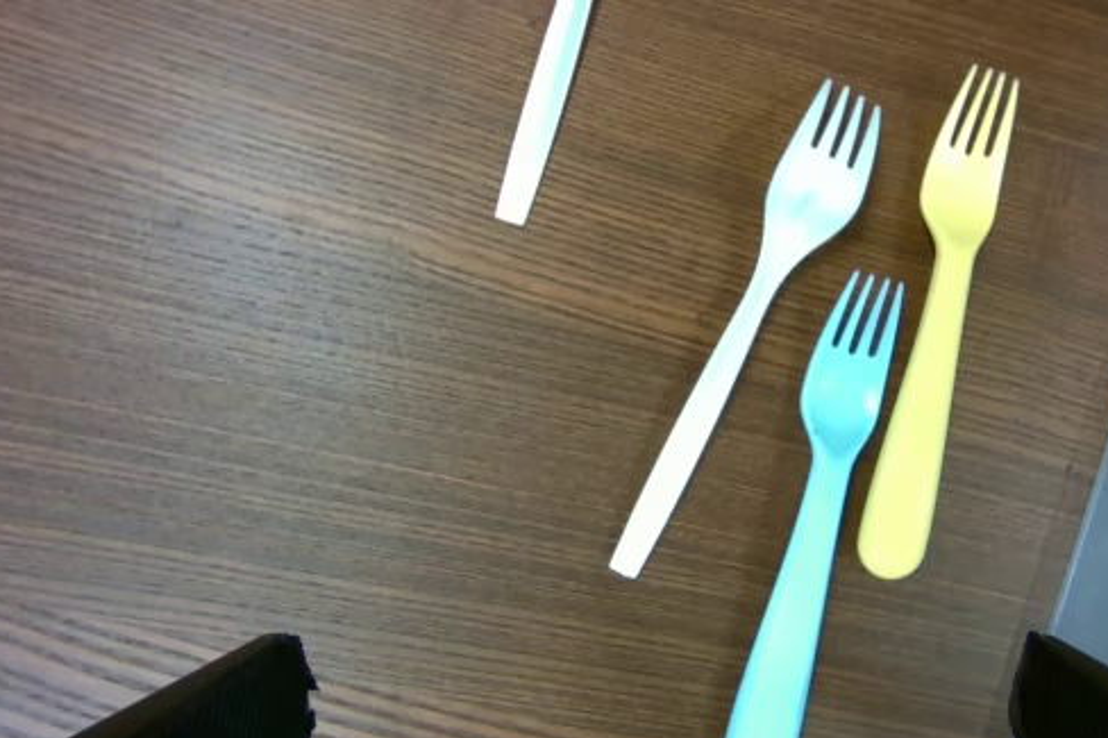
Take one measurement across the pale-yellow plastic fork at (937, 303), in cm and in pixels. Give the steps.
Physical size ≈ 16.7 cm
Endpoints: (882, 578), (984, 70)
Size in the image = √((984 - 882)² + (578 - 70)²) = 518 px
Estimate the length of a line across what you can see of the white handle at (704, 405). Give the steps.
Physical size ≈ 10.2 cm
Endpoints: (621, 573), (770, 275)
Size in the image = √((770 - 621)² + (573 - 275)²) = 333 px
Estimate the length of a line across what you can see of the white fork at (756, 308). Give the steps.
Physical size ≈ 16.6 cm
Endpoints: (625, 572), (862, 97)
Size in the image = √((862 - 625)² + (572 - 97)²) = 531 px
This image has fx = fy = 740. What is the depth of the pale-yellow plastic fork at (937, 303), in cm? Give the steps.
Distance = focal length × physical size / size in the image = 740 × 16.7 / 518 = 23.9 cm
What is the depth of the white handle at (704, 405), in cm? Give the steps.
Distance = focal length × physical size / size in the image = 740 × 10.2 / 333 = 22.7 cm
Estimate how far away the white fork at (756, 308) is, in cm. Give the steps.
Distance = focal length × physical size / size in the image = 740 × 16.6 / 531 = 23.1 cm
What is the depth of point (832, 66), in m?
0.235
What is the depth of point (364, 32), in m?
0.217
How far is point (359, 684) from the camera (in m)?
0.214
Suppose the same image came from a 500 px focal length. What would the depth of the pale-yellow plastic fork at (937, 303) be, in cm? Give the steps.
Distance = focal length × physical size / size in the image = 500 × 16.7 / 518 = 16.1 cm
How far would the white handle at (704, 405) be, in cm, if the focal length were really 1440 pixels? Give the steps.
Distance = focal length × physical size / size in the image = 1440 × 10.2 / 333 = 44.1 cm
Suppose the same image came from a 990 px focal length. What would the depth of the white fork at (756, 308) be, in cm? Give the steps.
Distance = focal length × physical size / size in the image = 990 × 16.6 / 531 = 30.9 cm
